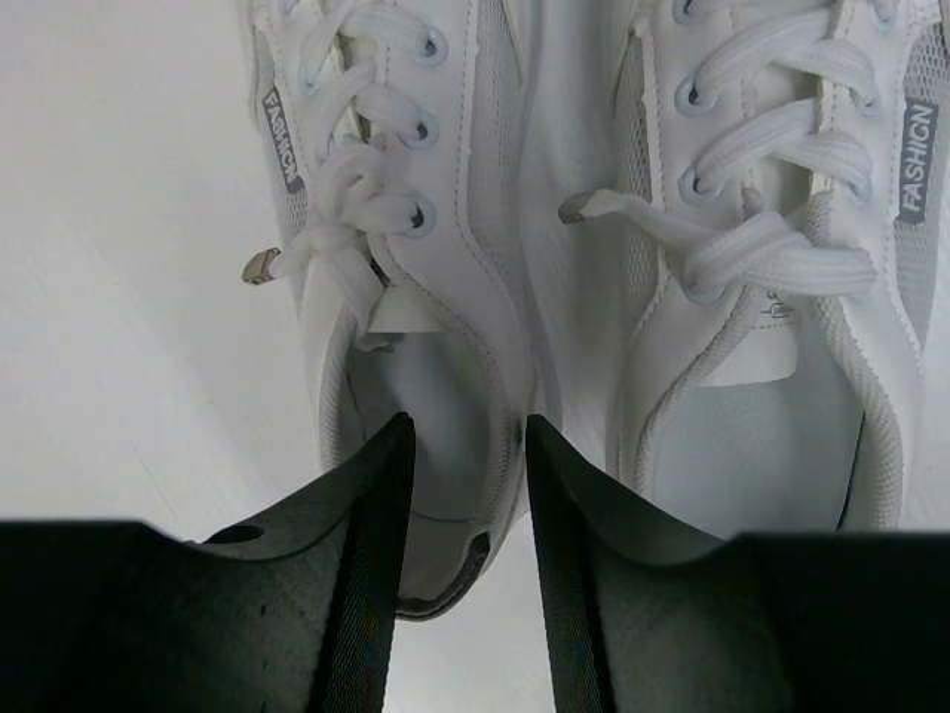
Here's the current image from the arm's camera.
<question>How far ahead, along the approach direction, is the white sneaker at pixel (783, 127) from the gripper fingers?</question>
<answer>26 mm</answer>
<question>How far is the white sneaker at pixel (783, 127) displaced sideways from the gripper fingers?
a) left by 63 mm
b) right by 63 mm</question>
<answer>b</answer>
